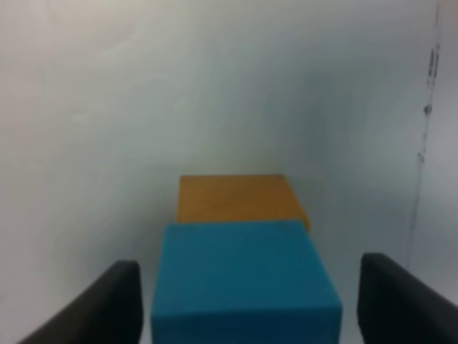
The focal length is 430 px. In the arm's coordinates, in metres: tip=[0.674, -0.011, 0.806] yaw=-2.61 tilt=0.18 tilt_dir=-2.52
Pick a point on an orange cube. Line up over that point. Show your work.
Orange cube: at (240, 197)
Where the gripper would land: (244, 285)
Gap right in the image ≈ 0.007 m
Gap up in the image ≈ 0.008 m
Image right, in the arm's axes = (cos(yaw), sin(yaw)) = (cos(-2.61), sin(-2.61)) = (-0.862, -0.507)
Image up, in the arm's axes = (-sin(yaw), cos(yaw)) = (0.507, -0.862)
Move = gap right · image right + gap up · image up = 0.007 · (-0.862, -0.507) + 0.008 · (0.507, -0.862) = (-0.002, -0.010) m
Target = tip + move = (0.674, -0.011) + (-0.002, -0.010) = (0.672, -0.021) m
Length of the move = √((-0.002)² + (-0.010)²) = 0.010 m
Lined up already (within 0.02 m)? 0.010 < 0.02, so yes
